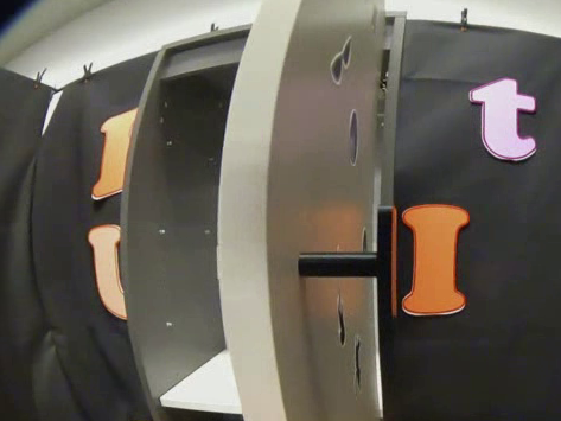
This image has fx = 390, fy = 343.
farther target (the point at 527,125, the point at 185,362): the point at 527,125
measured depth of the point at 172,372: 24 centimeters
the point at 185,386 camera depth: 24 centimeters
